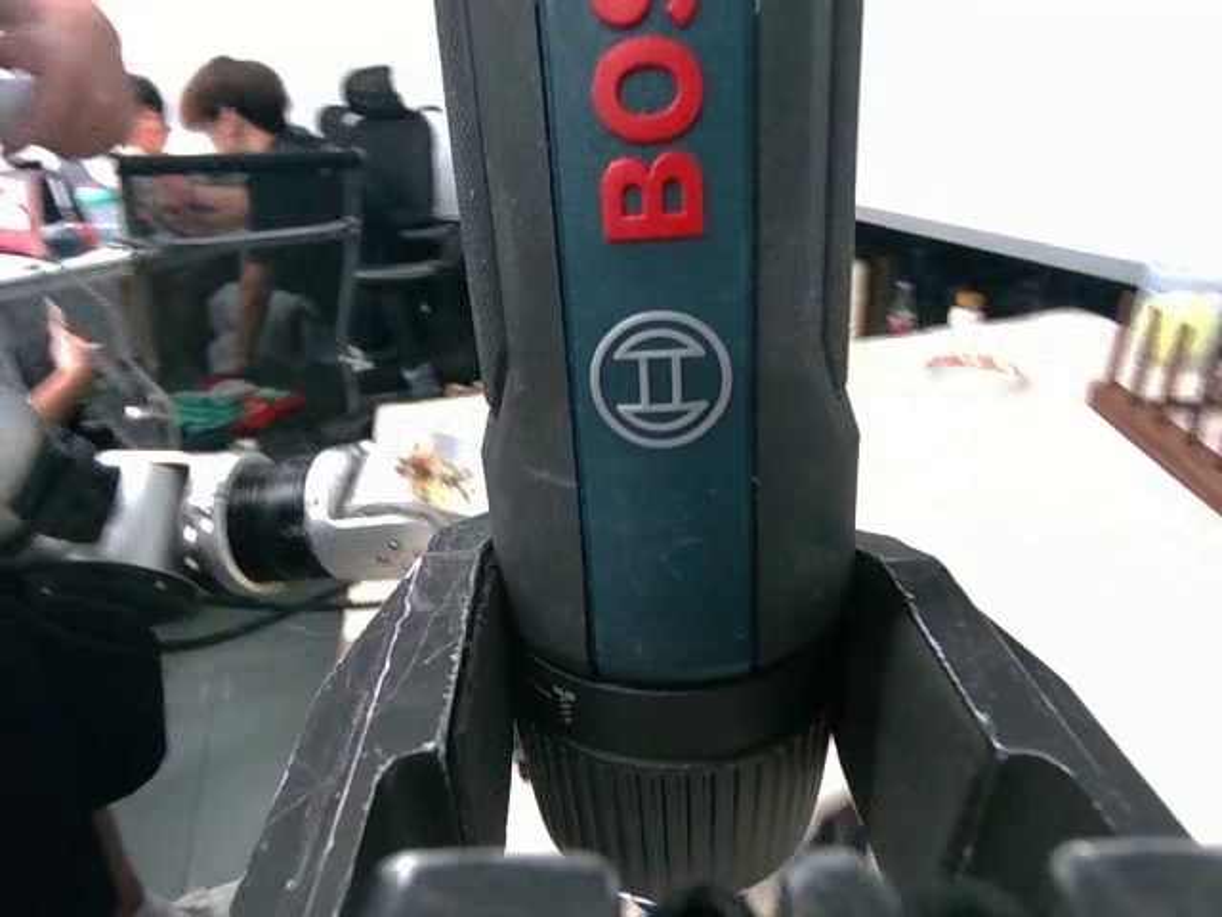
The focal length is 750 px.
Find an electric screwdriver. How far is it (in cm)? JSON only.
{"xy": [655, 151], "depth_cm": 6.0}
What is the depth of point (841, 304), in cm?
6.7
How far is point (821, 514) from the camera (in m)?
0.071
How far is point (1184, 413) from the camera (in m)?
0.593
